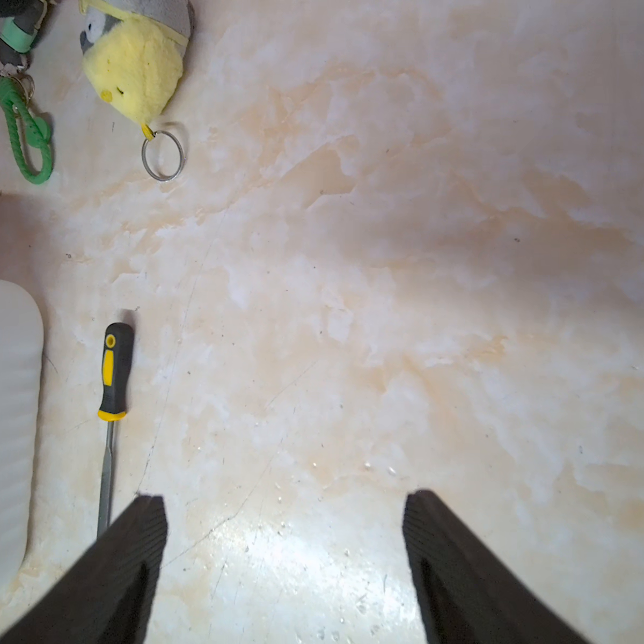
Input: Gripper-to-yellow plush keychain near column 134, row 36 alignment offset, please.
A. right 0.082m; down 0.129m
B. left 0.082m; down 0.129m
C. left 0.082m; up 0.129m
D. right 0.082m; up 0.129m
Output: C
